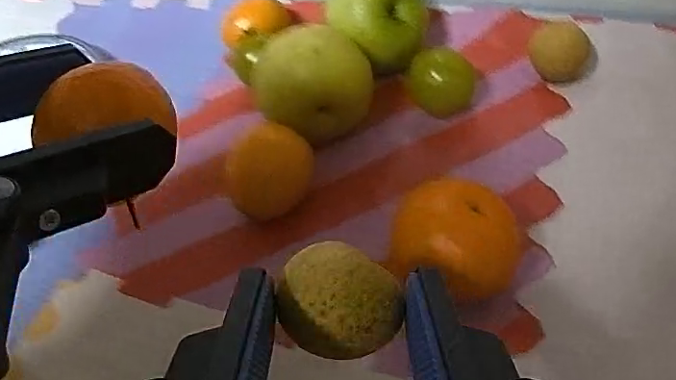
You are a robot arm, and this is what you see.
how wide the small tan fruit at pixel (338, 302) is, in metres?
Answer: Looks like 0.027 m.
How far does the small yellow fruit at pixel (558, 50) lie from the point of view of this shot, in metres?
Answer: I'd say 0.250 m.
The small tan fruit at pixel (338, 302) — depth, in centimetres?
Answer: Estimated at 11.4 cm.
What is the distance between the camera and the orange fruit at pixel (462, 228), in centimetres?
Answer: Depth: 17.4 cm.
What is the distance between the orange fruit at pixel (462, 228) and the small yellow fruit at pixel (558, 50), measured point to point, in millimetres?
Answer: Just about 117 mm.
